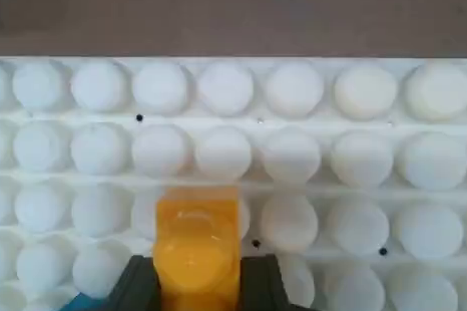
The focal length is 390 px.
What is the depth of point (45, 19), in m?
0.229
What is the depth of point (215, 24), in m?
0.215
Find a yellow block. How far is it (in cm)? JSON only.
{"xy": [195, 293], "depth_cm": 12.0}
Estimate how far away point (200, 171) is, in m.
0.187
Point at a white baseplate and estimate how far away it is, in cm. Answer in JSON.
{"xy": [386, 158], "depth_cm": 17.2}
